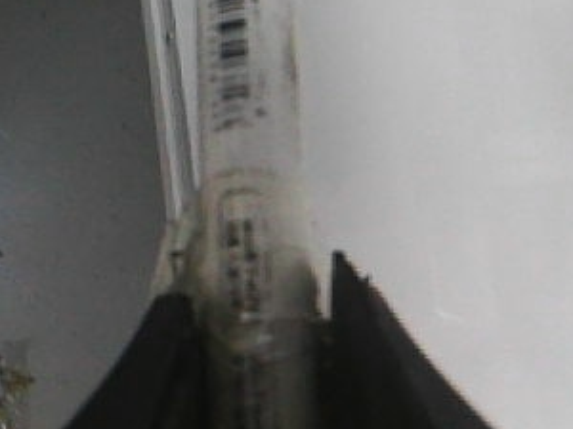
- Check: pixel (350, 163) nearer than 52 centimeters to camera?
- Yep.
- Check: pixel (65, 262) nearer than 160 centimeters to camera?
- Yep.
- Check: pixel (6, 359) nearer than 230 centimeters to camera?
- Yep.
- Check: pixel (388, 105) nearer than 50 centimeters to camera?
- Yep.
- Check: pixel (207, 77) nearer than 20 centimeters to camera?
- Yep.
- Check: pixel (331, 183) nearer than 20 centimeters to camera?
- Nope.
